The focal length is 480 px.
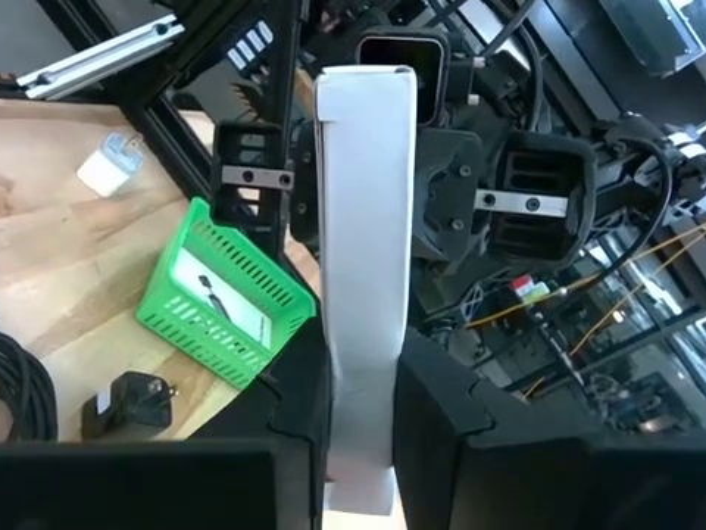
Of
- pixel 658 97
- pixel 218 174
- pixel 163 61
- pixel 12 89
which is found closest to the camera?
pixel 218 174

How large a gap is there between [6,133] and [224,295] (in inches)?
8.01

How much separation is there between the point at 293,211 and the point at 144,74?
33.0cm

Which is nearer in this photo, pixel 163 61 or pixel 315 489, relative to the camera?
pixel 315 489

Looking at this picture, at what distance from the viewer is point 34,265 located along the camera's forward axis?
0.28 metres

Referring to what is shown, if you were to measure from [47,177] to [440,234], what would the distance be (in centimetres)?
29.2

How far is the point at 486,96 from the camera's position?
29.4 centimetres

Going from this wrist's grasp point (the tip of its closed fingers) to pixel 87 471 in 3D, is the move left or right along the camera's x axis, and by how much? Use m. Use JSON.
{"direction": "left", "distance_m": 0.022}

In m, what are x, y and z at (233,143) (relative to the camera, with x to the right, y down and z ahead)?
(-0.064, -0.065, 0.251)

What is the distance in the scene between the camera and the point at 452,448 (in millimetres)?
62

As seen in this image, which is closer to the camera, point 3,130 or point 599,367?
point 3,130

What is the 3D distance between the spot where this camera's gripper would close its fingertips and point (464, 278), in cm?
34.8

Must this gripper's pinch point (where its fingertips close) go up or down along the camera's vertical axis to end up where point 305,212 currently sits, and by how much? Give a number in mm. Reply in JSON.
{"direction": "up", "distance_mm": 43}

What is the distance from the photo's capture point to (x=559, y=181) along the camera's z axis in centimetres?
23.7

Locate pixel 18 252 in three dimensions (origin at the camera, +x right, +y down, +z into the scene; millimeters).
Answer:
(-207, -8, 280)

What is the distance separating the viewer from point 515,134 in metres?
0.23

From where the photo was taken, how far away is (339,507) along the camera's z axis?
92mm

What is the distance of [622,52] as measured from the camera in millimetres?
3755

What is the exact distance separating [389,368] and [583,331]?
15.359 ft

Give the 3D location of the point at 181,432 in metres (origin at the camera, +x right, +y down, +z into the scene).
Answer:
(-0.114, 0.111, 0.311)

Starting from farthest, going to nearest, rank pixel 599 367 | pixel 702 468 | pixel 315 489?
pixel 599 367 → pixel 315 489 → pixel 702 468

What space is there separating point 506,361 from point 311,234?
4.44 meters

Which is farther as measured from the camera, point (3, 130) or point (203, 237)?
point (203, 237)

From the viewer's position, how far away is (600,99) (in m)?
3.90

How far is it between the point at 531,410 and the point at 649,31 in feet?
13.88

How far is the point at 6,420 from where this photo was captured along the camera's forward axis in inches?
8.74

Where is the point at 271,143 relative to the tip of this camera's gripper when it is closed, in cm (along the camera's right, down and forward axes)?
(-4.6, -8.2, 14.2)
